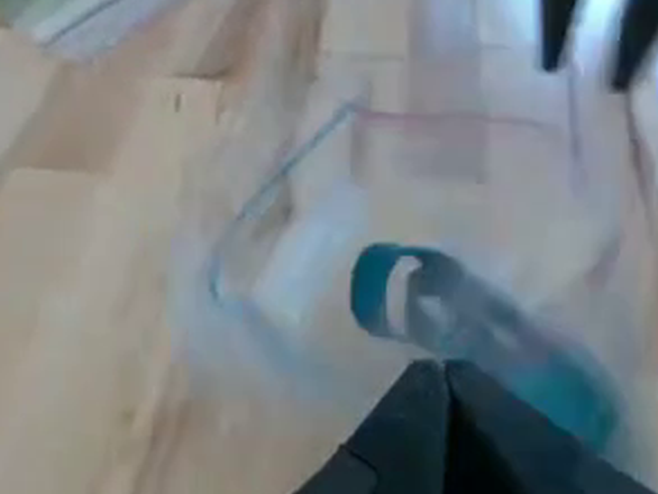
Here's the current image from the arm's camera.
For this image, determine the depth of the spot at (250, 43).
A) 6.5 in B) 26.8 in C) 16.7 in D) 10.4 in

C

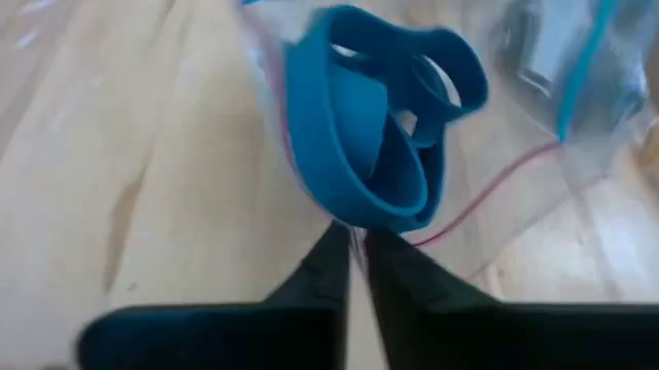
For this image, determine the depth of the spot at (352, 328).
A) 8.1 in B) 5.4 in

B

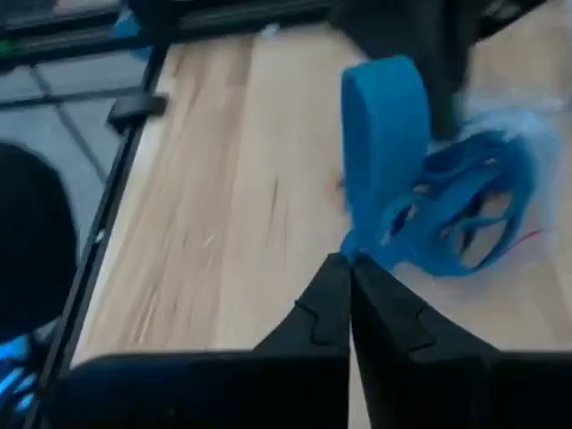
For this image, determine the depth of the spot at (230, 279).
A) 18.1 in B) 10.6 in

B

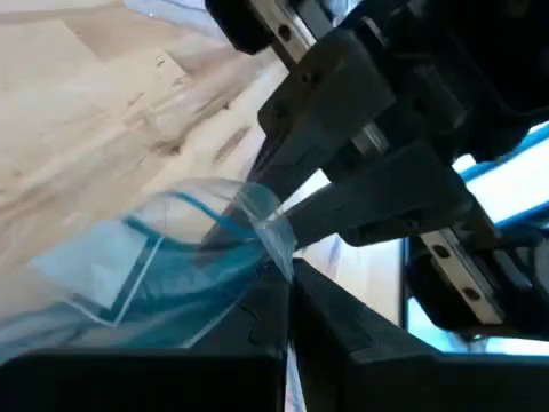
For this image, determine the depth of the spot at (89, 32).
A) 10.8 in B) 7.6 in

A

